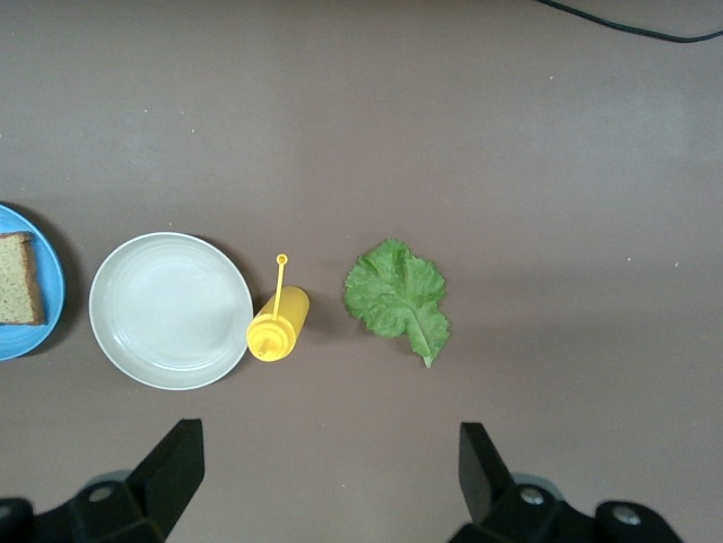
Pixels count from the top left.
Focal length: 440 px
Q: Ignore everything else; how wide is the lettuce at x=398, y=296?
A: Something like 5.8 inches.
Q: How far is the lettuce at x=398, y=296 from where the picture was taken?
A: Estimated at 21.6 inches.
